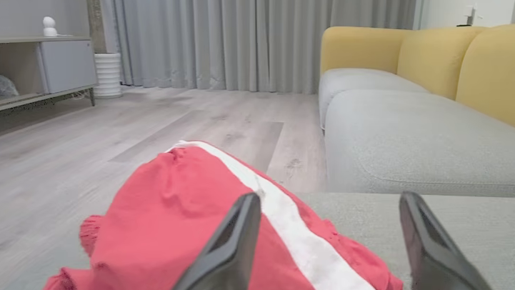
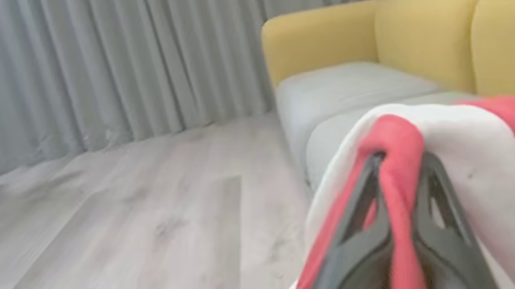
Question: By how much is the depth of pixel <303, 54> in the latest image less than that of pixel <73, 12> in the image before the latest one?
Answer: 51 centimeters.

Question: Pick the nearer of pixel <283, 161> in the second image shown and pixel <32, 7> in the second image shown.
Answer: Pixel <283, 161> in the second image shown.

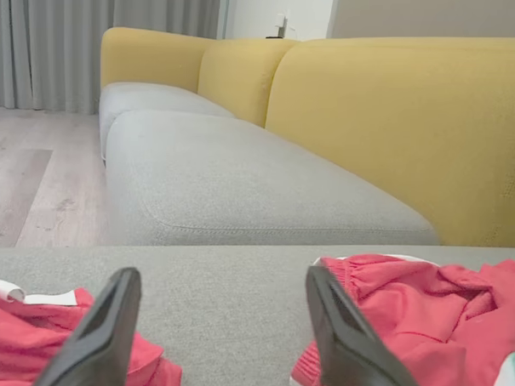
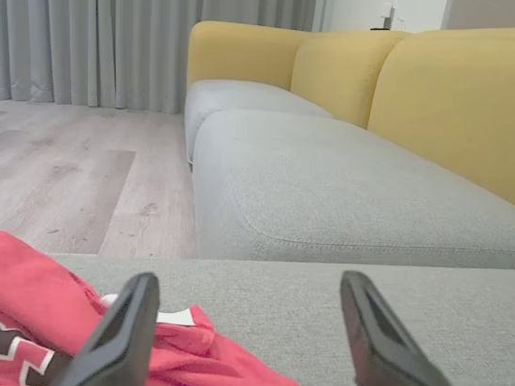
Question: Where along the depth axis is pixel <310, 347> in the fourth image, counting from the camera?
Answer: 30 centimeters.

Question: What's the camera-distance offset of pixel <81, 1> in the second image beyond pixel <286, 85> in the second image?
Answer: 100 centimeters.

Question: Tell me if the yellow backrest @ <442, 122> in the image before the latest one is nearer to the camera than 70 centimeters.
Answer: Nope.

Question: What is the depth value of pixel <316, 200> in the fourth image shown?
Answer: 70 centimeters.

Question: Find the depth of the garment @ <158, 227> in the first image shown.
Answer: 25 centimeters.

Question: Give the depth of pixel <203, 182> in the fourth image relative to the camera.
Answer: 106 centimeters.

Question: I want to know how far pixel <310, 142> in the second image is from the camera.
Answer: 148 centimeters.

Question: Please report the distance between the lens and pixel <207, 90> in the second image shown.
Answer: 367 centimeters.

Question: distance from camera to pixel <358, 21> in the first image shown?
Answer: 353 centimeters.

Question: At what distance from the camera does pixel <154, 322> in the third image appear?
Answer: 29 centimeters.

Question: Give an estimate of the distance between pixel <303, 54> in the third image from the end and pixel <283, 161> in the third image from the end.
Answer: 72 centimeters.

